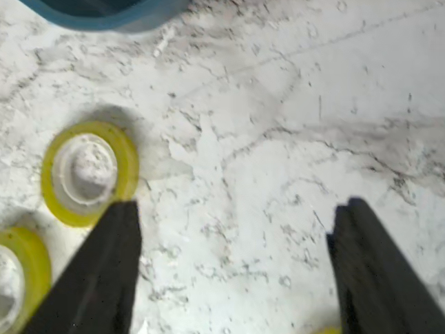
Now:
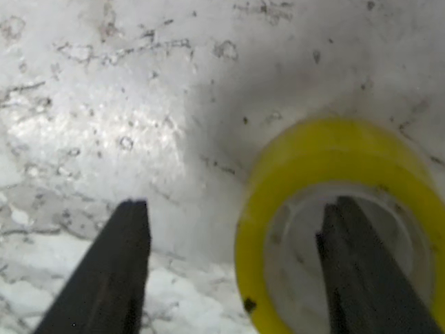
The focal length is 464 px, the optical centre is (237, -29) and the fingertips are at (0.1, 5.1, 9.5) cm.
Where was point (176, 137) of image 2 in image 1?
[254, 331]
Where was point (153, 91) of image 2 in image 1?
[245, 300]
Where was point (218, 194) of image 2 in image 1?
out of view
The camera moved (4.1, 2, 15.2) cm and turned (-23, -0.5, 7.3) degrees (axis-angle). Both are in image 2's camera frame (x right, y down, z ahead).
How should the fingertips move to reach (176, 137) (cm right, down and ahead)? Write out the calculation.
Match in image 1: (254, 331)
Lens distortion: small
With the camera's turn undone = (254, 331) rotated by (23, 0.5, -7.3) degrees = (281, 90)
Parallax in x = 281 − 176 = 105 px
Pixels from centre = 281 − 237 = 44 px
Depth = (focal length × move right − pixels from centre × move ahead) ÷ parallax = (464 × 4.1 − 44 × 15.2) ÷ 105 = (1902.4 − 668.8) ÷ 105 = 1233.6 ÷ 105 = 11.7 cm
Right of the camera ≈ -1.5 cm
Down from the camera ≈ 3.9 cm
From the fingertips = (right, down, depth) − fingertips = (-1.5, 3.9, 11.7) − (0.1, 5.1, 9.5) = (-1.6, -1.2, 2.2) cm
Between the fingers? no
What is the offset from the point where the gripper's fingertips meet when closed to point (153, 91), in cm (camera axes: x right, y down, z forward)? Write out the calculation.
Match in image 1: (245, 300)
Lens distortion: small
With the camera's turn undone = (245, 300) rotated by (23, 0.5, -7.3) degrees = (272, 70)
Parallax in x = 272 − 153 = 119 px
Pixels from centre = 272 − 237 = 35 px
Depth = (focal length × move right − pixels from centre × move ahead) ÷ parallax = (464 × 4.1 − 35 × 15.2) ÷ 119 = (1902.4 − 532) ÷ 119 = 1370.4 ÷ 119 = 11.5 cm
Right of the camera ≈ -2.1 cm
Down from the camera ≈ 2.8 cm
From the fingertips = (right, down, depth) − fingertips = (-2.1, 2.8, 11.5) − (0.1, 5.1, 9.5) = (-2.2, -2.3, 2.0) cm
Between the fingers? no
